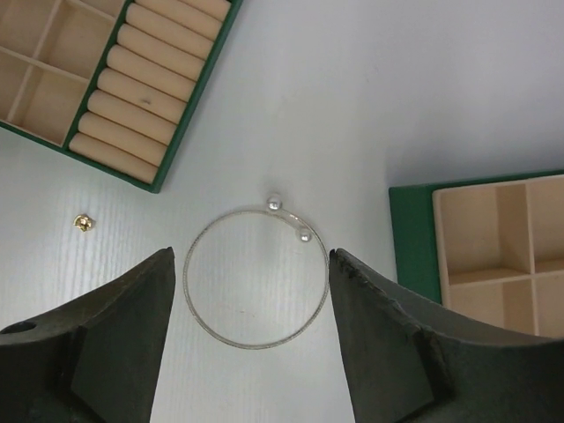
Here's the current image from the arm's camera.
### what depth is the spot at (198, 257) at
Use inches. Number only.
11.3

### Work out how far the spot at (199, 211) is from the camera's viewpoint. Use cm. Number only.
28.6

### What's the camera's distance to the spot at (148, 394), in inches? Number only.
4.3

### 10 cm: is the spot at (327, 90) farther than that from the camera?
Yes

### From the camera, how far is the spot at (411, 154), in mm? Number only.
309

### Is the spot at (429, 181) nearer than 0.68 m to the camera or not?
Yes

